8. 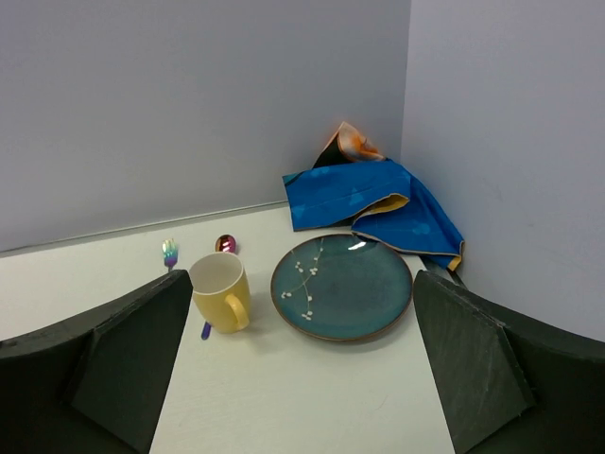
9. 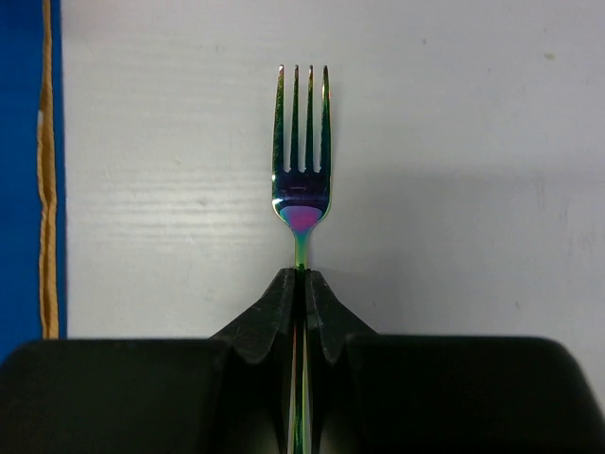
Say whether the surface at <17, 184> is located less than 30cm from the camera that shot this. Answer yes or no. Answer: yes
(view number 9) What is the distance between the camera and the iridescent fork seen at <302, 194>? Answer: 14.8cm
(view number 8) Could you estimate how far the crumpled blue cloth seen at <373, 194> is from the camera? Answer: 64.1cm
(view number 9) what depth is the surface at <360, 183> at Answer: 15.2cm
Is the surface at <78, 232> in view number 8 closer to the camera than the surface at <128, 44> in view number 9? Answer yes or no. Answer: no
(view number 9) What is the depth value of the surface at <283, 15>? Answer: 15.1cm
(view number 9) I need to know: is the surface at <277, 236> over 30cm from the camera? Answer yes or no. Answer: no
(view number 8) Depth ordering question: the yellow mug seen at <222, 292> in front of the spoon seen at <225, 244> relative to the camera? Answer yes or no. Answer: yes
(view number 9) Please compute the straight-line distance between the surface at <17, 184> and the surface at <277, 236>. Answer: 10.6cm
